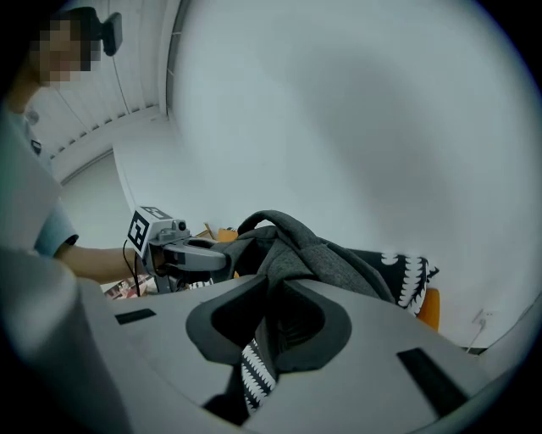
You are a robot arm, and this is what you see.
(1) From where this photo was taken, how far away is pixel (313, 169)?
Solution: 37.8 centimetres
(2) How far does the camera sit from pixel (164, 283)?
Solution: 16.3 centimetres
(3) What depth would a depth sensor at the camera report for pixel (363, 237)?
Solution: 34.3 centimetres
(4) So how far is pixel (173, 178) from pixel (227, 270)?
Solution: 206.0 centimetres
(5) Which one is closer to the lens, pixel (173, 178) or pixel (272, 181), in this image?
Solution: Pixel (272, 181)
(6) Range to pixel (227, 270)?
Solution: 18.2 centimetres
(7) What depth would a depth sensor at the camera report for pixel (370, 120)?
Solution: 20.6 centimetres
